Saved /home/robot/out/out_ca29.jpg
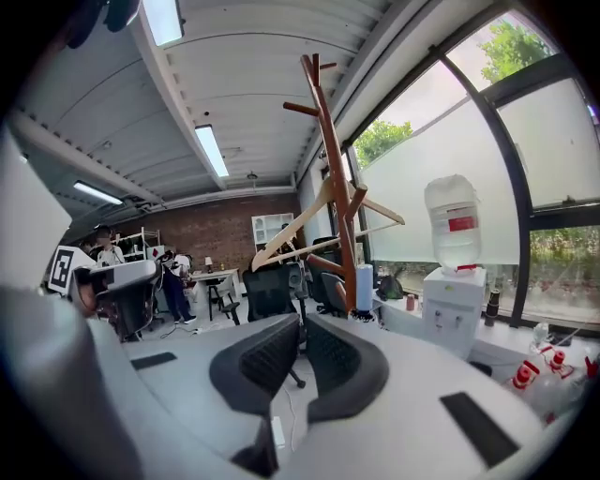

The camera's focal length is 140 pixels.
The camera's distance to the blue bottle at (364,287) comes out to 0.26 m.
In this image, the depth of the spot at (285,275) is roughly 1.50 m.
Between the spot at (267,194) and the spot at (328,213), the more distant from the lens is the spot at (267,194).
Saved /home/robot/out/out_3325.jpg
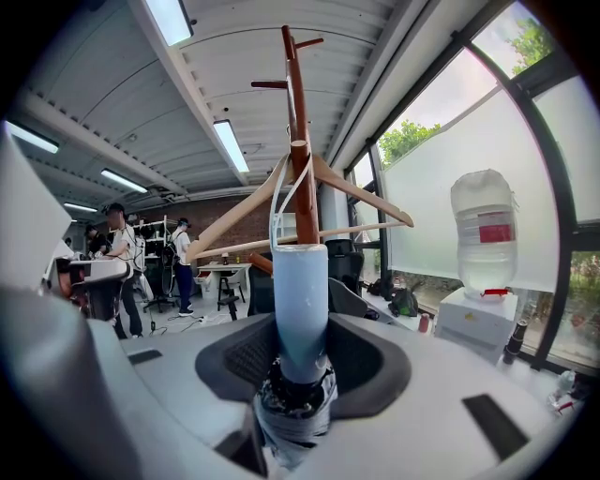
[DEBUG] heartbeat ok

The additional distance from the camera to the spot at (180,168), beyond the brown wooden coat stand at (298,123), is 2.19 m.
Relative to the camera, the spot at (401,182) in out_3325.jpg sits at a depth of 1.37 m.
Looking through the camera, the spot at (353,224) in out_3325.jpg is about 2.58 m away.
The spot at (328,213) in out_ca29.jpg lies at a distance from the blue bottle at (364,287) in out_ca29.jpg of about 2.69 m.
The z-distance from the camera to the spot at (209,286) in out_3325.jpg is 2.86 m.
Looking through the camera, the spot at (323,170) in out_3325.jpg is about 0.22 m away.
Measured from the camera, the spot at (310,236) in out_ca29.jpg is 3.45 m away.
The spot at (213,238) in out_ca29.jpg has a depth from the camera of 3.29 m.
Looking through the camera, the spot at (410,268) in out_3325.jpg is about 1.36 m away.
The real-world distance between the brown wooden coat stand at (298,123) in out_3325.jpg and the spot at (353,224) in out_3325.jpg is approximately 2.59 m.
